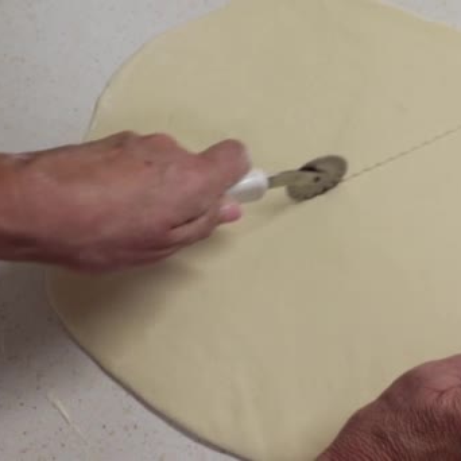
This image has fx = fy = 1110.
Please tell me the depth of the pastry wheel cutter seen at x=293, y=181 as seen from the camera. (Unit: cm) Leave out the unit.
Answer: 68.2
